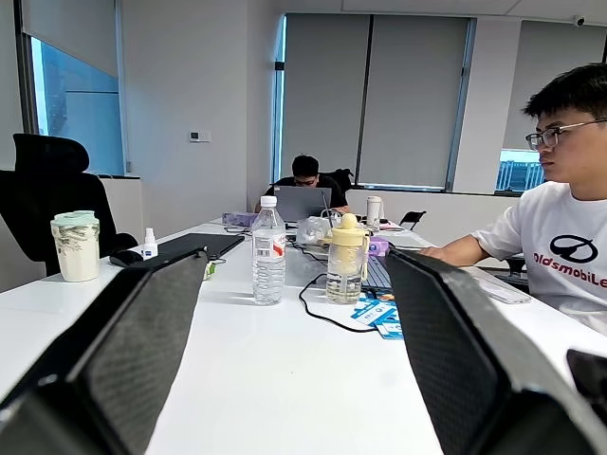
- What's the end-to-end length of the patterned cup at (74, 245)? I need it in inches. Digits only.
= 6.6
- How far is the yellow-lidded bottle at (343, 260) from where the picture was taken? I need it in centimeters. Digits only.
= 65.3
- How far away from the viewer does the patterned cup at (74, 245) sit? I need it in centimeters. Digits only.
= 66.6
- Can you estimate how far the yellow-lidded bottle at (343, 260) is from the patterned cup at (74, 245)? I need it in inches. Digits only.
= 24.5
